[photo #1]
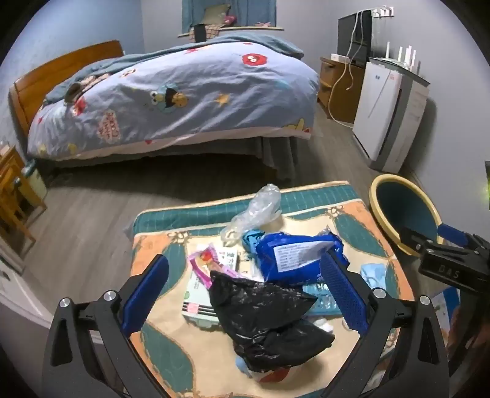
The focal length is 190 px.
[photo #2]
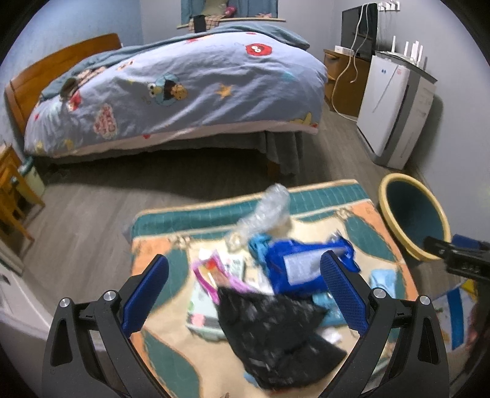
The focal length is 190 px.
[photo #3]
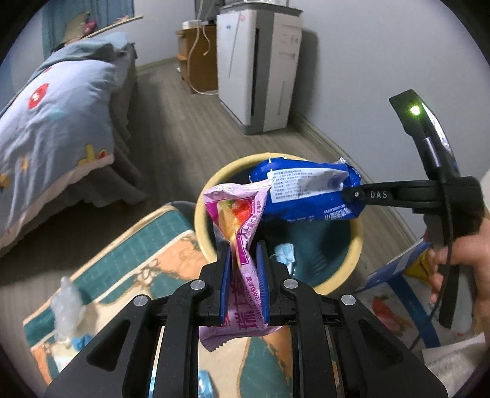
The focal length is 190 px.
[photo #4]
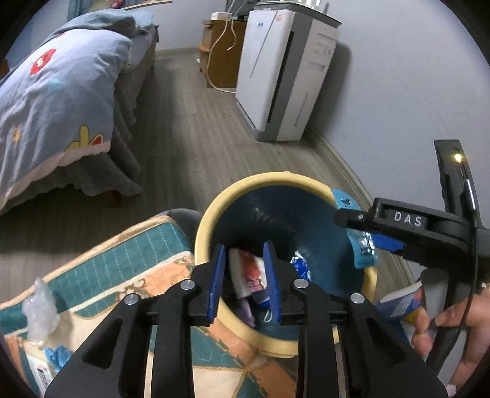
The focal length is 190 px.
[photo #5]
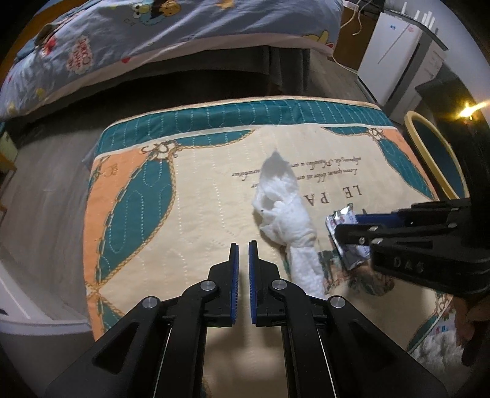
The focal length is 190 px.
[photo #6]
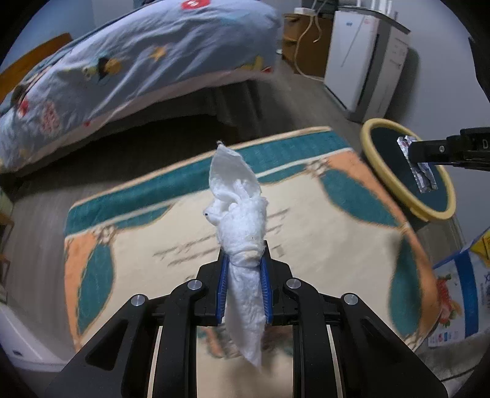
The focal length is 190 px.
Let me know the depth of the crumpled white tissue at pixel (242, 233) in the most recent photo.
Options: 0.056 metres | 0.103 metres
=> 0.103 metres
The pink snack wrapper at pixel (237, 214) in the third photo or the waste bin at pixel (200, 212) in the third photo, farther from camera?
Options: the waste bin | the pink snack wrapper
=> the waste bin
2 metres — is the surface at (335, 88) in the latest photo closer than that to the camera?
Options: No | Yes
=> Yes
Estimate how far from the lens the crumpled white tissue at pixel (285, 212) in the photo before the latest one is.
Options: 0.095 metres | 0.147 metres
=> 0.147 metres
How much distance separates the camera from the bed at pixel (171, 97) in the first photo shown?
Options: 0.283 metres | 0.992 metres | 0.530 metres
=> 0.530 metres
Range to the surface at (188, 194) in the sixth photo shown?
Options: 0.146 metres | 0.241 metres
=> 0.241 metres
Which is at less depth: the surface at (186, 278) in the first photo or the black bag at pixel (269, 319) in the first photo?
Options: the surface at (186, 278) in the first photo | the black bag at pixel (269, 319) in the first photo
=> the black bag at pixel (269, 319) in the first photo
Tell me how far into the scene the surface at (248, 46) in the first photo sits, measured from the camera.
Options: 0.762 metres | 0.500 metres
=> 0.500 metres
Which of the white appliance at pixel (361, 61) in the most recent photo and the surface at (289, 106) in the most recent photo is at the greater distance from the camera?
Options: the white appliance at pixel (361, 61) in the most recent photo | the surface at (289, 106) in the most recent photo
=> the surface at (289, 106) in the most recent photo
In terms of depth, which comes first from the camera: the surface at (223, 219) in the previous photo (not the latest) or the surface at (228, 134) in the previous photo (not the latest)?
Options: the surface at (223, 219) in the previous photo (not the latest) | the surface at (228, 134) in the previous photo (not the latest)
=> the surface at (223, 219) in the previous photo (not the latest)
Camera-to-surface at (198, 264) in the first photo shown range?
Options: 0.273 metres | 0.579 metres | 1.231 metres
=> 0.273 metres
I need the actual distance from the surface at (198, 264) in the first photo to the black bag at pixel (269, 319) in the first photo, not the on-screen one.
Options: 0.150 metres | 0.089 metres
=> 0.150 metres
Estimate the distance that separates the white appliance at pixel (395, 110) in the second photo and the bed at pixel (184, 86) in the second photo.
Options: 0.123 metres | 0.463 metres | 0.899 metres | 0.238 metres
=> 0.899 metres
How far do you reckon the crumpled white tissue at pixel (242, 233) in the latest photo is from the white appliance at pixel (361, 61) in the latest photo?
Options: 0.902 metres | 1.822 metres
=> 0.902 metres
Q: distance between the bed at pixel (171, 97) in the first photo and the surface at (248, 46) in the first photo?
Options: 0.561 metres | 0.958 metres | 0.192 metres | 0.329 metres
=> 0.329 metres
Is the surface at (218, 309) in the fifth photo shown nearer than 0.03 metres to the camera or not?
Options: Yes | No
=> No
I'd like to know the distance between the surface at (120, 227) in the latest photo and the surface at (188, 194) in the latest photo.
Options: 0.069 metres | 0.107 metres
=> 0.107 metres
